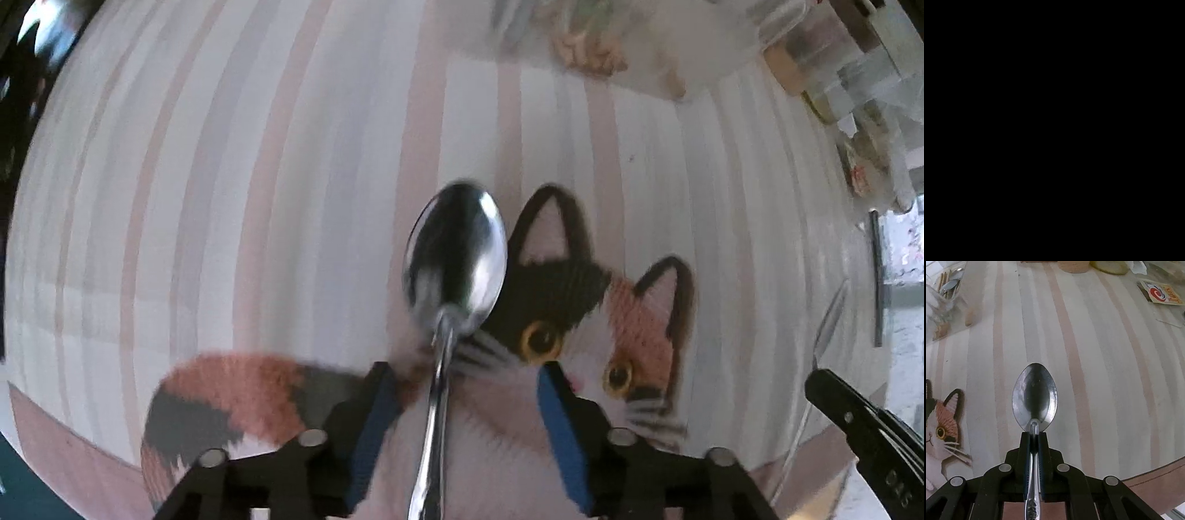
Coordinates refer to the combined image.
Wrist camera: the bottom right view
the surface at (1085,480) vs the surface at (1027,315) nearer camera	The surface at (1085,480)
the surface at (991,419) z distance from camera	14.8cm
farther from lens, the surface at (1136,409) or the surface at (1017,473)	The surface at (1136,409)
camera range to the surface at (1116,336)	16.8cm
the surface at (991,419) distance from the surface at (1136,409)	15.0cm
